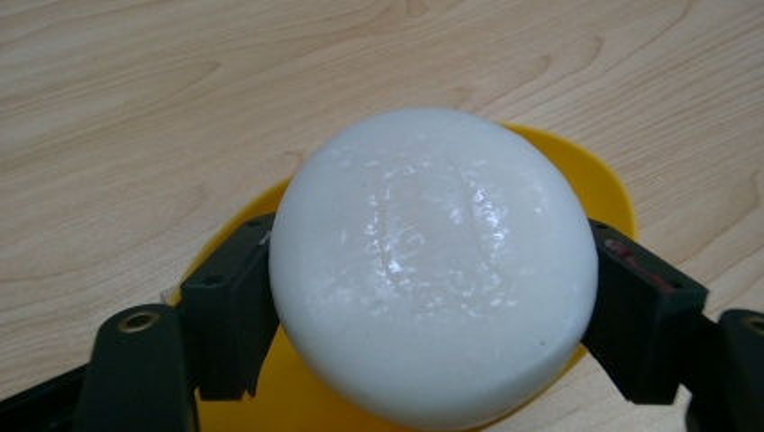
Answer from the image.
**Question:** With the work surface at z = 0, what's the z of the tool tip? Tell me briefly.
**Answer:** I'd estimate 4.2 cm.

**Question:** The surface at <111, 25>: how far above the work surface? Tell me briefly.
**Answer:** Its height is 0.0 cm.

